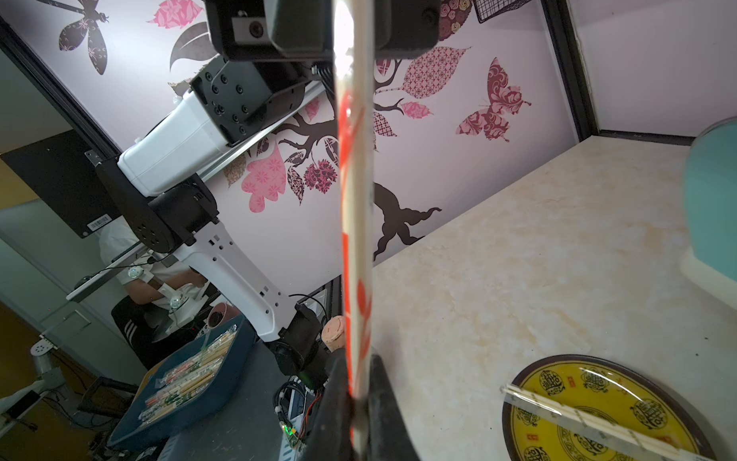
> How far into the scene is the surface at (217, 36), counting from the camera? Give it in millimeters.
Approximately 109 millimeters.
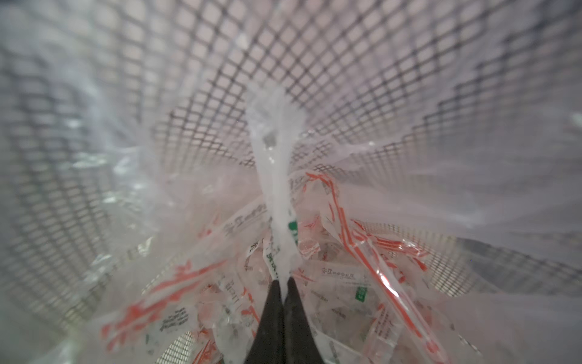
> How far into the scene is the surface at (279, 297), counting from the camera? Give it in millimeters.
Approximately 80 millimeters.
